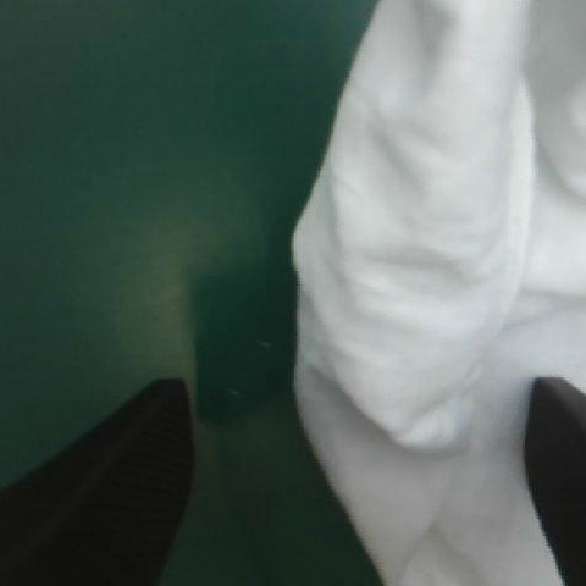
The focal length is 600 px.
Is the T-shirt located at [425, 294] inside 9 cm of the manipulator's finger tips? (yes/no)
yes
